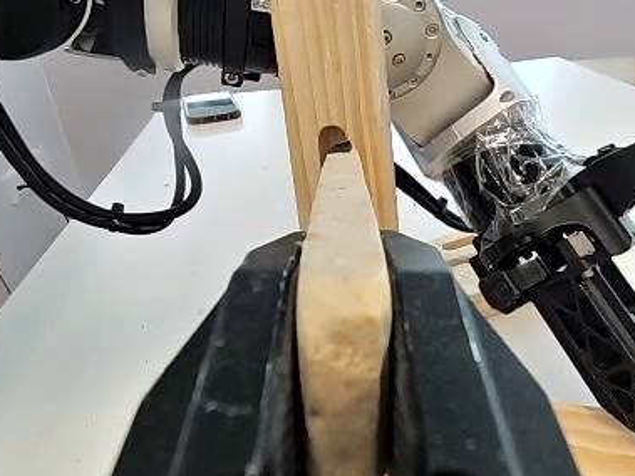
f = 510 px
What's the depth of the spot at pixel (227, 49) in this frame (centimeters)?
~21.3 centimeters.

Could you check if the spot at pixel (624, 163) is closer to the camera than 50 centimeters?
Yes.

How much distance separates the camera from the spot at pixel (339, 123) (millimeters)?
~171 millimeters.

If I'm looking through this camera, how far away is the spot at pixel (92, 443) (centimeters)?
~25.7 centimeters.

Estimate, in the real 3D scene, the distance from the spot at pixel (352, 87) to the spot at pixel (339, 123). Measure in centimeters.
~1.2 centimeters.

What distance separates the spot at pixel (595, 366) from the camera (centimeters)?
~20.4 centimeters.

